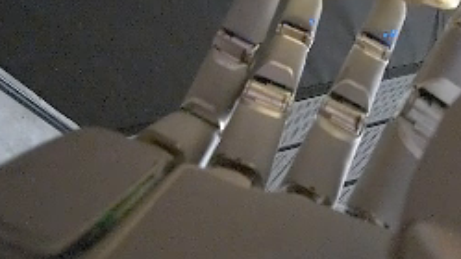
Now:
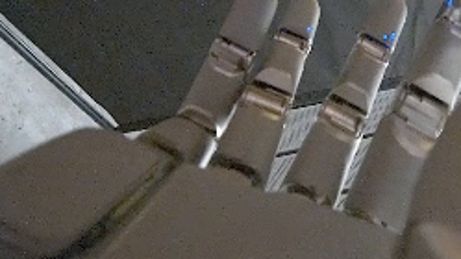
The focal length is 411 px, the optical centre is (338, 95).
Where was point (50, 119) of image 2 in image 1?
[17, 135]
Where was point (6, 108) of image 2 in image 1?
out of view
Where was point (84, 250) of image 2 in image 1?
on the gripper
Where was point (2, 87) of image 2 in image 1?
out of view
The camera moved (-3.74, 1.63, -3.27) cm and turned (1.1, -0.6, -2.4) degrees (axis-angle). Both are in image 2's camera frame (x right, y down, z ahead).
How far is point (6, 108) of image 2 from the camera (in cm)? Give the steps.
In image 1: out of view, so can't triangulate
Estimated depth ~ 76.6 cm
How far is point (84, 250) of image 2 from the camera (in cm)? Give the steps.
In image 1: it moves with the camera, so can't triangulate
Estimated depth ~ 5.5 cm
